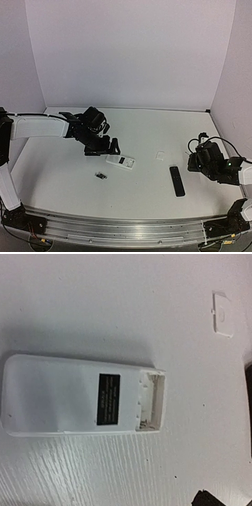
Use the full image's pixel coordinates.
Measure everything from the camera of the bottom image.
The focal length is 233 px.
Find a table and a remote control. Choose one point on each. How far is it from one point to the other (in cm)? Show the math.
Table: pixel (85, 285), depth ≈ 17.4 cm
Remote control: pixel (78, 396), depth ≈ 15.9 cm
Gap across the image ≈ 8.9 cm
Depth gap = 17.4 - 15.9 = 1.5 cm
Straight-line distance = √(gap across the image² + depth gap²) = √(8.9² + 1.5²) = 9.0 cm
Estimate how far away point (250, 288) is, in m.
0.28
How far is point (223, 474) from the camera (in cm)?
26.6
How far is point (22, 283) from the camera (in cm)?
15.5
